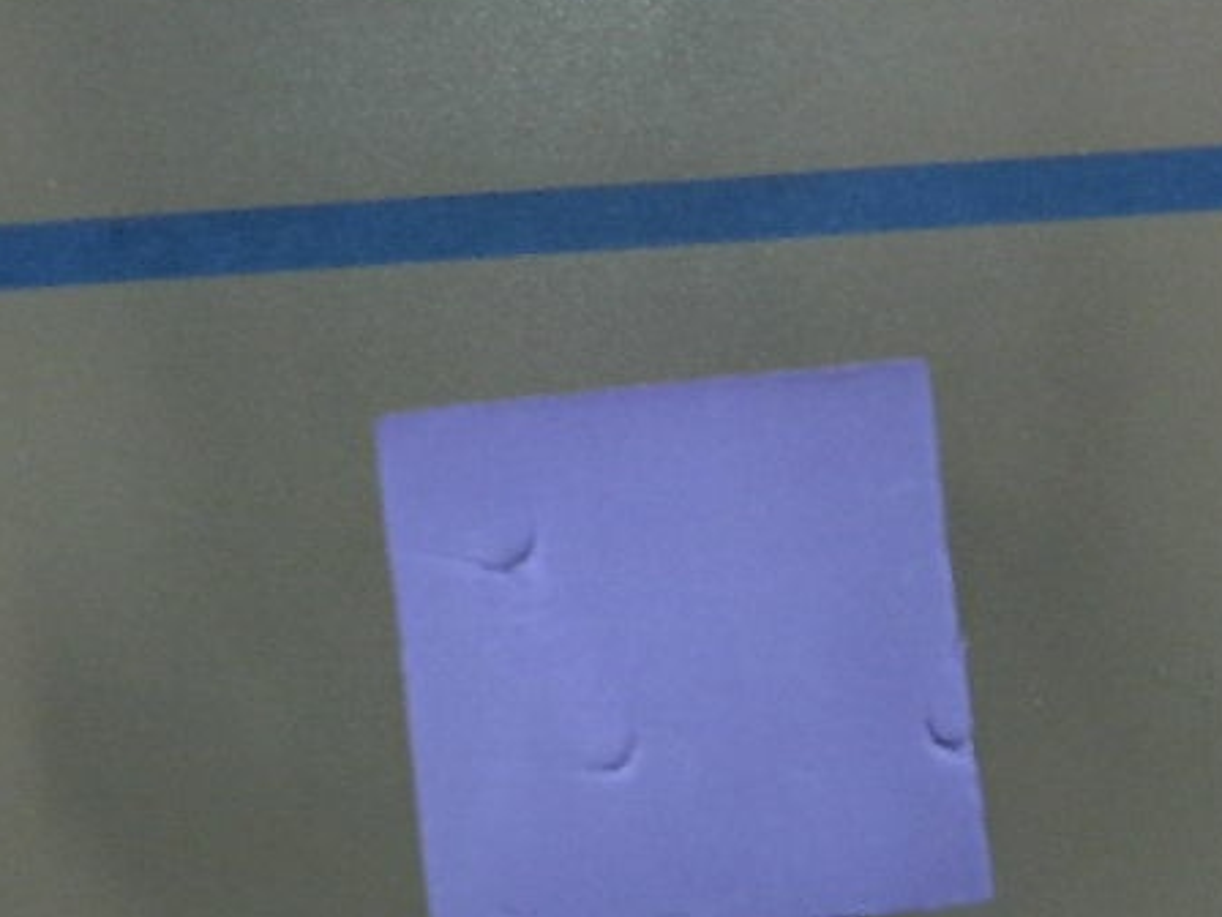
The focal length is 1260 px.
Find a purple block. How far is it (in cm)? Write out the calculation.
Position in the image: (691, 721)
Endpoints: (407, 690), (955, 629)
Size in pixels = √((955 - 407)² + (690 - 629)²) = 551 px
True size ≈ 6.0 cm
Distance = focal length · true size / size in pixels = 1260 · 6.0 / 551 = 13.7 cm
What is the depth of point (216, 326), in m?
0.197
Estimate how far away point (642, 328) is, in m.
0.198
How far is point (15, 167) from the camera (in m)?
0.196
